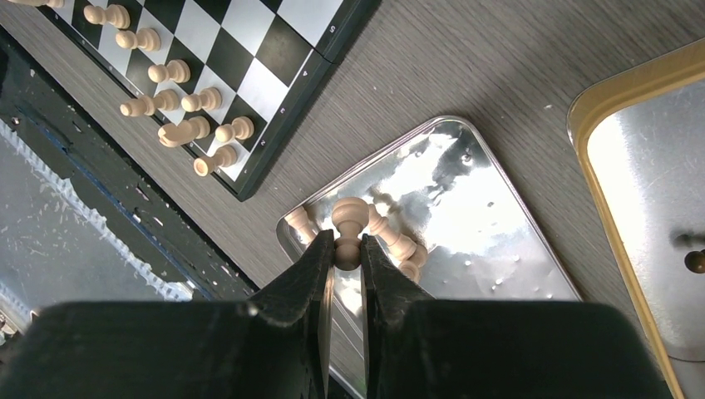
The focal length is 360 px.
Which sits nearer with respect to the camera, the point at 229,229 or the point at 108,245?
the point at 229,229

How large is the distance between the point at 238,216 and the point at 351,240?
0.224 metres

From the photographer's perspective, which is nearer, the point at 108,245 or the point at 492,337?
the point at 492,337

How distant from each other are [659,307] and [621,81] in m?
0.143

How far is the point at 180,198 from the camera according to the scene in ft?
1.159

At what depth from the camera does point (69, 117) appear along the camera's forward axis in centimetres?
37.3

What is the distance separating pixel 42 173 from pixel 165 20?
0.309 m

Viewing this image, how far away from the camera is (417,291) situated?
0.284 ft

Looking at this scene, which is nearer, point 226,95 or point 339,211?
point 339,211

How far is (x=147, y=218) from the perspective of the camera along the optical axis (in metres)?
0.386

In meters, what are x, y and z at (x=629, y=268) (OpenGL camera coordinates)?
(0.127, -0.032, -0.164)

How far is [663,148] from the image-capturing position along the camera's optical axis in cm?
18.4

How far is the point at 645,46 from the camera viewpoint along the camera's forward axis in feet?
0.573

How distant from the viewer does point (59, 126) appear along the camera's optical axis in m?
0.386

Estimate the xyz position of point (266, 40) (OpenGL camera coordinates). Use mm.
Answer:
(-58, 105, -234)

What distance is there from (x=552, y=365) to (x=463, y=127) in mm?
205

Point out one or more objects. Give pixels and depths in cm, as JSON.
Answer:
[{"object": "silver tray", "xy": [499, 249], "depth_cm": 24.3}]

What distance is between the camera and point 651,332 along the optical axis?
17.5 centimetres
